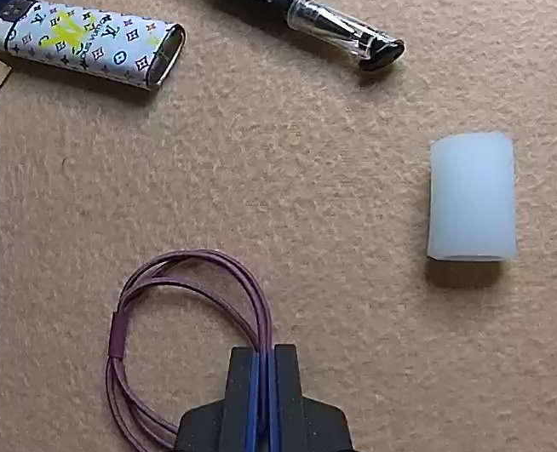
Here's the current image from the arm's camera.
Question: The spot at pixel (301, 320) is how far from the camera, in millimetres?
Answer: 129

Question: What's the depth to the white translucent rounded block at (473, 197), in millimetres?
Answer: 117

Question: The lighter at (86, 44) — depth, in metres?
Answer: 0.153

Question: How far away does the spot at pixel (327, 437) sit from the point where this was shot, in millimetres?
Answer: 86

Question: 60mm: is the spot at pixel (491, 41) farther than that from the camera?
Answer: Yep

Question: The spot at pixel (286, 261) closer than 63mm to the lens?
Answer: Nope

